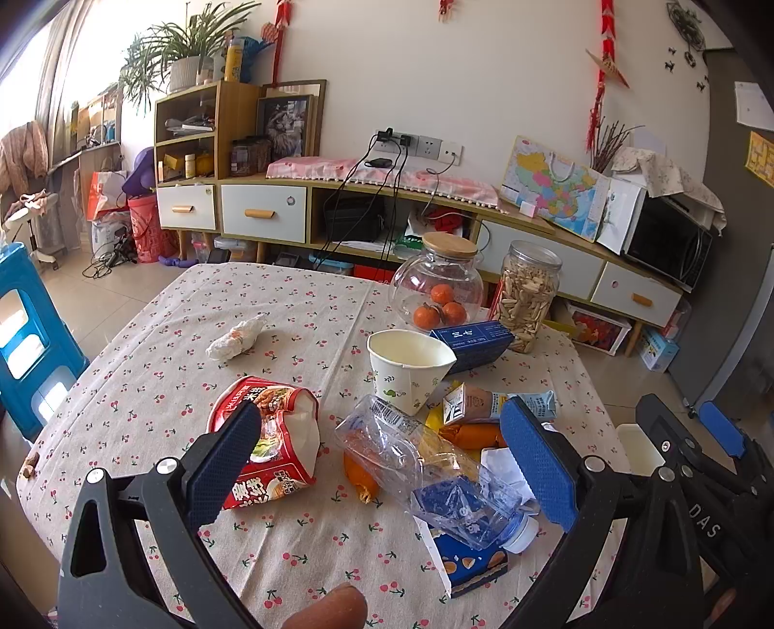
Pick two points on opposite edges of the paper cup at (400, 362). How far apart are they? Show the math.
True size ≈ 8.2 cm
Endpoints: (368, 339), (435, 387)
Apparent size = sqrt((435 - 368)^2 + (387 - 339)^2) = 82 px
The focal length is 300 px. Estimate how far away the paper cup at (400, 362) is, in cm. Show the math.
Depth = focal length * true size / apparent size = 300 * 8.2 / 82 = 30.0 cm
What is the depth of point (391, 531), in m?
0.205
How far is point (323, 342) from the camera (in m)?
0.390
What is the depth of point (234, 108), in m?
0.820
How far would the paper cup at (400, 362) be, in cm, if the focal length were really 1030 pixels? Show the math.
Depth = focal length * true size / apparent size = 1030 * 8.2 / 82 = 103.0 cm
